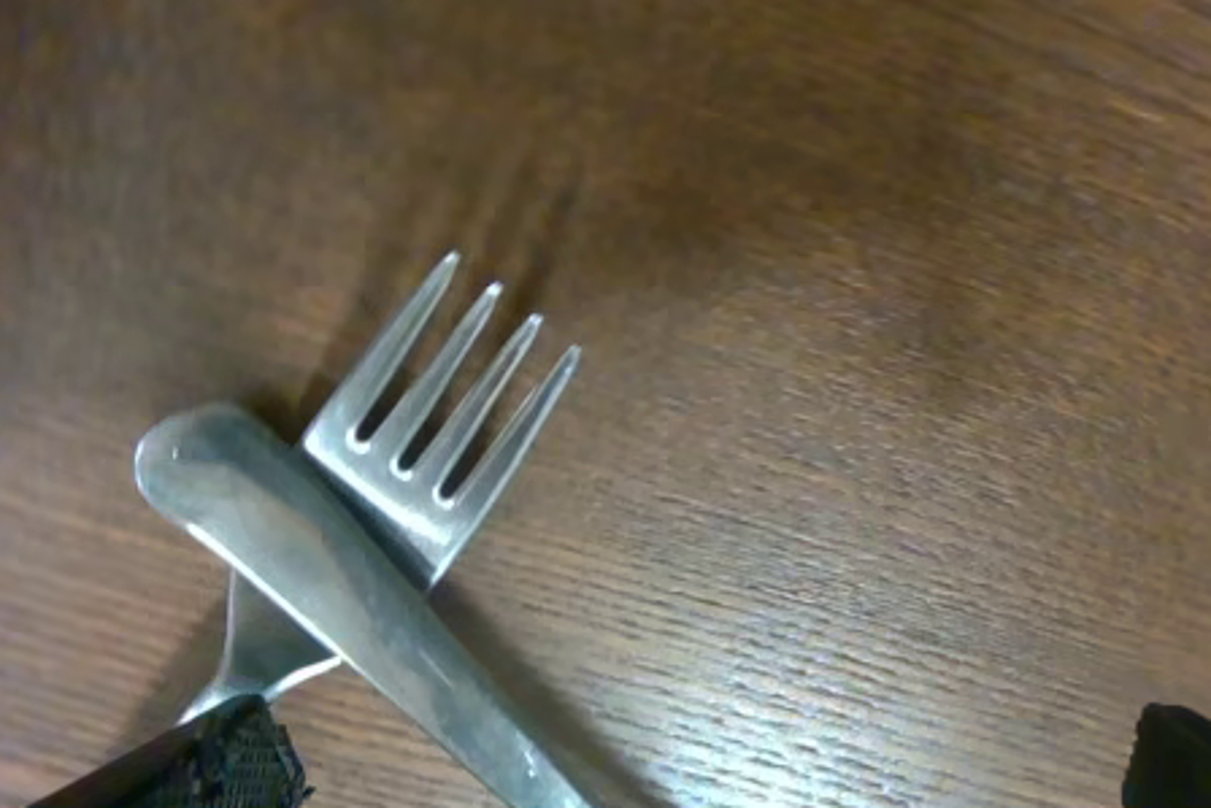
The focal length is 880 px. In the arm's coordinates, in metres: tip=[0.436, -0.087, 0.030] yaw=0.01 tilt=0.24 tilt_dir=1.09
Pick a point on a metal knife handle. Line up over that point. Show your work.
Metal knife handle: at (401, 647)
Going straight down, the gripper lands at: (674, 602)
Error right in the image ≈ -0.039 m
Error up in the image ≈ -0.004 m
Image right, in the arm's axes = (cos(yaw), sin(yaw)) = (cos(0.01), sin(0.01)) = (1.000, 0.010)
Image up, in the arm's axes = (-sin(yaw), cos(yaw)) = (-0.010, 1.000)
Move = error right · image right + error up · image up = -0.039 · (1.000, 0.010) + (-0.004) · (-0.010, 1.000) = (-0.039, -0.004) m
New position = tip + move = (0.436, -0.087) + (-0.039, -0.004) = (0.397, -0.091) m
Distance to move = √((-0.039)² + (-0.004)²) = 0.039 m
Lined up before the move (within 0.02 m)? 0.039 ≥ 0.02, so no
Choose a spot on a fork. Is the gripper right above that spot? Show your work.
Fork: at (409, 498)
Going straight down, the gripper lands at: (674, 602)
Error right in the image ≈ -0.037 m
Error up in the image ≈ 0.017 m
Image right, in the arm's axes = (cos(yaw), sin(yaw)) = (cos(0.01), sin(0.01)) = (1.000, 0.010)
Image up, in the arm's axes = (-sin(yaw), cos(yaw)) = (-0.010, 1.000)
Move = error right · image right + error up · image up = -0.037 · (1.000, 0.010) + 0.017 · (-0.010, 1.000) = (-0.037, 0.017) m
New position = tip + move = (0.436, -0.087) + (-0.037, 0.017) = (0.399, -0.070) m
Distance to move = √((-0.037)² + 0.017²) = 0.041 m
Lined up (within 0.02 m)? 0.041 ≥ 0.02, so no
